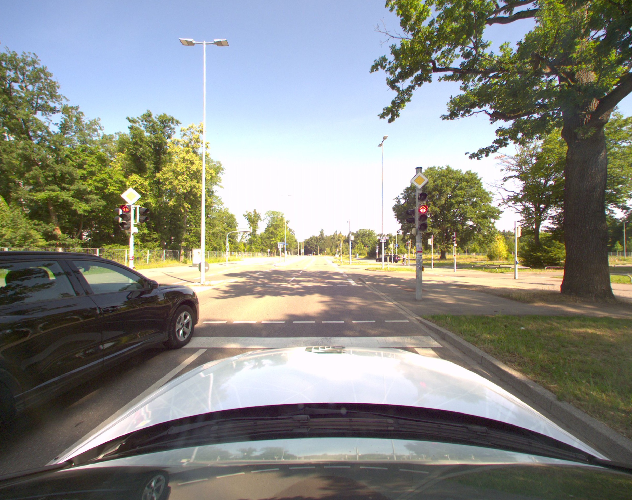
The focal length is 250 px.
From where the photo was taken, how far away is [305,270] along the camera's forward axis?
23179mm

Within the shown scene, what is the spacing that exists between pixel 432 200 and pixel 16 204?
183 feet

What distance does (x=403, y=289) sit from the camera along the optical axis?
399 inches

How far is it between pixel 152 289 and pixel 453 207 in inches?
1968

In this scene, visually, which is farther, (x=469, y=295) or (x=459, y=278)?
(x=459, y=278)

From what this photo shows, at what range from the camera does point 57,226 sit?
23503mm

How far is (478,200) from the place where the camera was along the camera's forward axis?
4403 centimetres

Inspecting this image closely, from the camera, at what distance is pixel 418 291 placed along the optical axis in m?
9.41

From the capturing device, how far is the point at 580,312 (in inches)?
230

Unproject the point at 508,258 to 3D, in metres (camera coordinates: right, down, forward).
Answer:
(34.23, 1.50, 42.94)

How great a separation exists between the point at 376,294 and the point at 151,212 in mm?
36717

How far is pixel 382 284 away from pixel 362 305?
5000mm

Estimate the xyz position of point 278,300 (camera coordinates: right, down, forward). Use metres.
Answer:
(-1.23, 1.64, 8.10)

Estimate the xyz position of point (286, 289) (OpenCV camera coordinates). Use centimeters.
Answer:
(-126, 167, 1065)

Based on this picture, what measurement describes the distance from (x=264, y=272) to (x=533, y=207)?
973 inches

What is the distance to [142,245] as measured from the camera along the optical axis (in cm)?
3460

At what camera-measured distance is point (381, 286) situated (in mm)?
11046

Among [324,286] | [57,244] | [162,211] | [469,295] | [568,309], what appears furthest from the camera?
[162,211]

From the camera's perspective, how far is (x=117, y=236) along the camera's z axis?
3181 centimetres

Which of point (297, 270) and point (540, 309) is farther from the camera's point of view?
point (297, 270)

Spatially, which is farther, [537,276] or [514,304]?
[537,276]

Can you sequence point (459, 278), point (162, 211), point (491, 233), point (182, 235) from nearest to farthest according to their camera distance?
point (459, 278) < point (162, 211) < point (182, 235) < point (491, 233)

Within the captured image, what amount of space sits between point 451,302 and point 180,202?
33.9m
